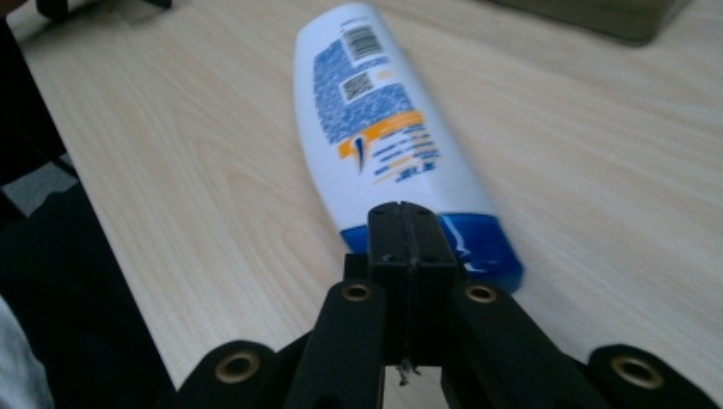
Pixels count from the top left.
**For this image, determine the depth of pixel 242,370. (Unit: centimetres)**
Around 5.6 centimetres.

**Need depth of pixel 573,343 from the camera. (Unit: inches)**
I'd say 4.8 inches.

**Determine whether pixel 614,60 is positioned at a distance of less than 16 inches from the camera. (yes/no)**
Yes

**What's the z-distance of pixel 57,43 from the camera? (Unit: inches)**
13.6 inches from the camera.

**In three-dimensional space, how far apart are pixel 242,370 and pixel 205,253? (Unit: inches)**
Close to 5.1 inches.

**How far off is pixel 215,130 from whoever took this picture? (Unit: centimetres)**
Pixel 215,130 sits about 22.2 centimetres away.

